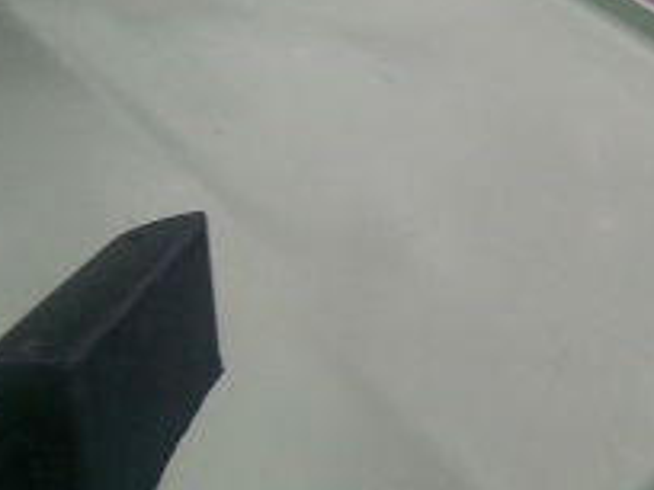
[request] How far away does pixel (569, 216) sit from the point where this was shot?
[reply] 8.6 inches.
[request] Along the viewing direction, how far away is pixel (286, 81)?
[reply] 10.6 inches.
[request] How much farther off is pixel (556, 81) than pixel (347, 485)?
[reply] 2.4 inches.
[request] For this image, determine the depth of pixel (469, 341).
[reply] 8.0 inches.
